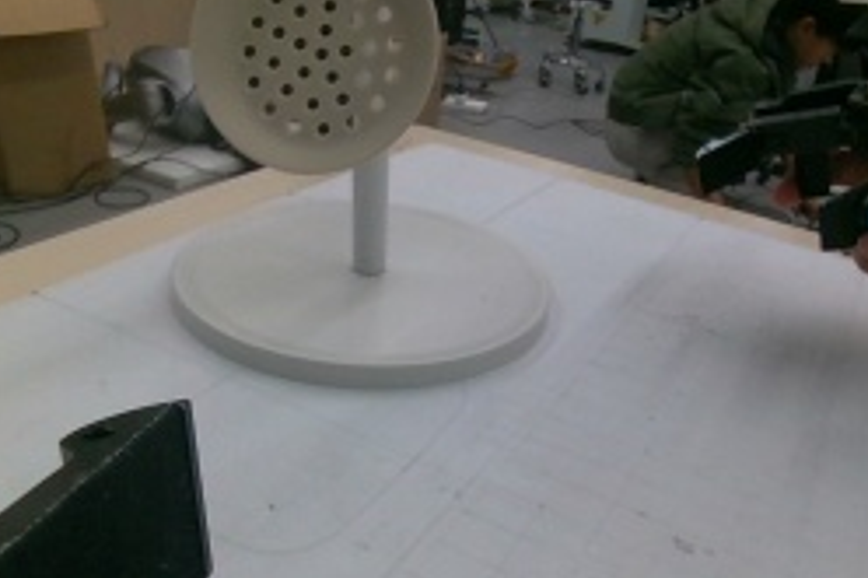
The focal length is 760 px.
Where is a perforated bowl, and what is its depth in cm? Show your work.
Position in the image: (313, 40)
Endpoints: (197, 71), (432, 71)
Span in the image = 432 − 197 = 235 px
Physical span ≈ 9.7 cm
Distance from the camera = focal length × physical span ÷ span in the image = 760 × 9.7 ÷ 235 = 31.4 cm
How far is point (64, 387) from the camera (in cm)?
32.7
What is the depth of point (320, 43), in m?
0.317
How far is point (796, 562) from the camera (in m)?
0.294
